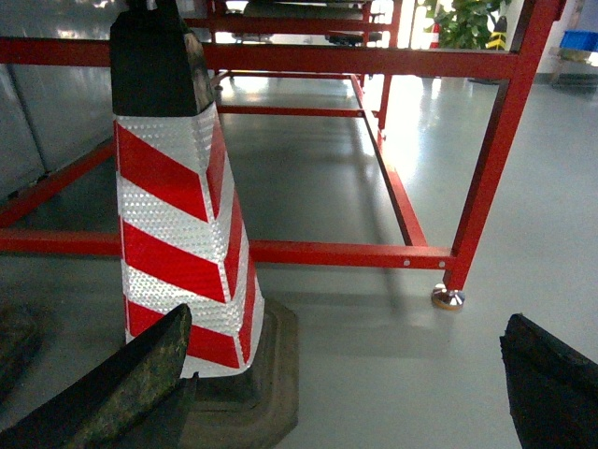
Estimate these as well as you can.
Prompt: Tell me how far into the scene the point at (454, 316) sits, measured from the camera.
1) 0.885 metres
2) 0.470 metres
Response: 1

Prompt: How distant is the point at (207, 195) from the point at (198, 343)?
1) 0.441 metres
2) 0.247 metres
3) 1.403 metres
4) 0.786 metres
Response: 2

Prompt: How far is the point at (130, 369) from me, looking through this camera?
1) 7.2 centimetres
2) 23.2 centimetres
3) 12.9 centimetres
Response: 1

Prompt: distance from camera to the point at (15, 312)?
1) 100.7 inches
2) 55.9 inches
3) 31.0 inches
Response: 3

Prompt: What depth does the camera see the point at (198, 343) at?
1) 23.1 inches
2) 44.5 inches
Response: 1

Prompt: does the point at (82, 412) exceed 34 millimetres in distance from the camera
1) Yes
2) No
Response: 1

